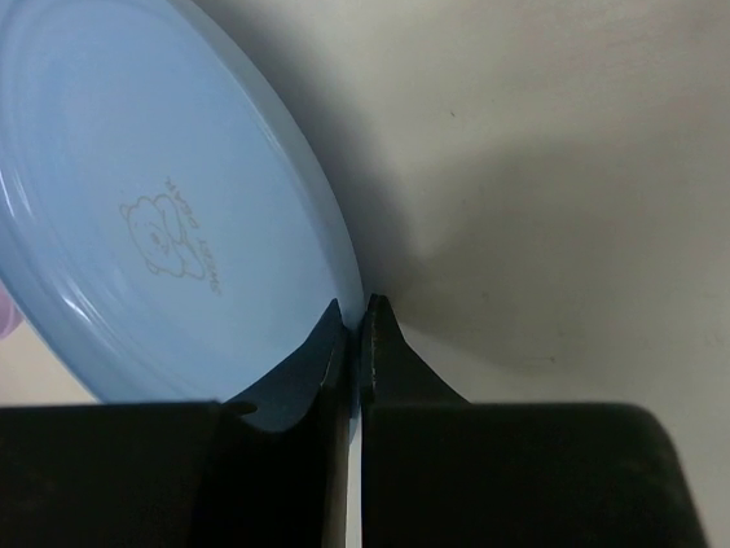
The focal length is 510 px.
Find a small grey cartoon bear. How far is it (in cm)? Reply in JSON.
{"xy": [158, 231], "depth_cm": 18.7}
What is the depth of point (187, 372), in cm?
21.2
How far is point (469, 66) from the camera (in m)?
0.11
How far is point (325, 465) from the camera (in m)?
0.06
